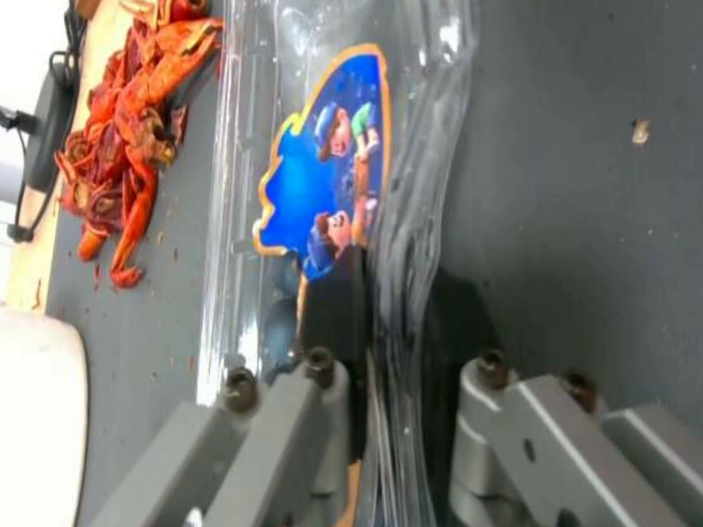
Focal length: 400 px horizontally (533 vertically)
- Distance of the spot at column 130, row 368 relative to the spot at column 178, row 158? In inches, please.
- 4.4 inches
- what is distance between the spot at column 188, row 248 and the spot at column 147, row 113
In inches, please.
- 3.1 inches
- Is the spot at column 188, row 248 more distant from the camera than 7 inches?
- yes
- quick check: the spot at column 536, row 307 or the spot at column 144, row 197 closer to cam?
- the spot at column 536, row 307
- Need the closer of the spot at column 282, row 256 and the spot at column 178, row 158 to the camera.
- the spot at column 282, row 256
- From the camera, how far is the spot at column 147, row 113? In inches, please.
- 10.4 inches
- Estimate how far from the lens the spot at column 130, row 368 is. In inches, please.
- 10.9 inches
